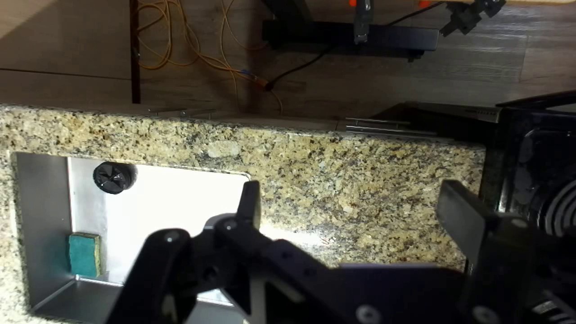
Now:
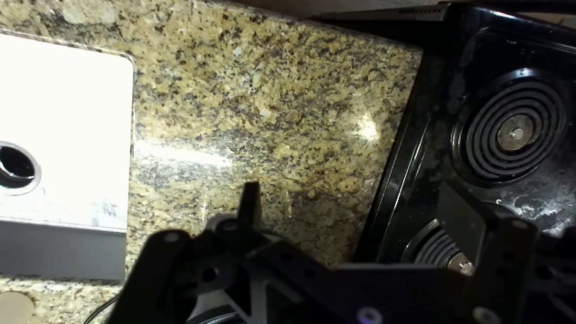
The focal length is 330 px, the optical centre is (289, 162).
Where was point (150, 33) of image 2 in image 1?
[261, 158]
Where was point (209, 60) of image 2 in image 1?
[302, 173]
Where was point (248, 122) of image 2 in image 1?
[334, 217]
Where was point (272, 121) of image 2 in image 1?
[354, 216]
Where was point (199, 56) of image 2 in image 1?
[294, 170]
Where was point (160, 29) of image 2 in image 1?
[267, 154]
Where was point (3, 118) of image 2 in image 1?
[169, 221]
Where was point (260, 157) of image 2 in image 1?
[347, 246]
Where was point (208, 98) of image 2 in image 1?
[302, 200]
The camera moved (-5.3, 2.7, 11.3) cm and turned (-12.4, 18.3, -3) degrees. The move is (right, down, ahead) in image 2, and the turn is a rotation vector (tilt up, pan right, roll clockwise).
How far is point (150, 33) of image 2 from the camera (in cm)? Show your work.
Same point in image 1: (261, 158)
Lens distortion: small
Corrected for the turn = (261, 158) rotated by (12.4, -18.3, 3) degrees = (147, 76)
Parallax in y = 76 - 33 = 43 px
Pixels from centre = 76 - 162 = -86 px
Depth = (focal length · move down - pixels from centre · move ahead) / parallax = (330 · 2.7 - (-86) · 11.3) / 43 = (891 - (-971.8)) / 43 = 1862.8 / 43 = 43.3 cm
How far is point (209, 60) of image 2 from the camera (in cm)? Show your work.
Same point in image 1: (302, 173)
Lens distortion: small
Corrected for the turn = (302, 173) rotated by (12.4, -18.3, 3) degrees = (194, 97)
Parallax in y = 97 - 60 = 37 px
Pixels from centre = 97 - 162 = -65 px
Depth = (focal length · move down - pixels from centre · move ahead) / parallax = (330 · 2.7 - (-65) · 11.3) / 37 = (891 - (-734.5)) / 37 = 1625.5 / 37 = 43.9 cm
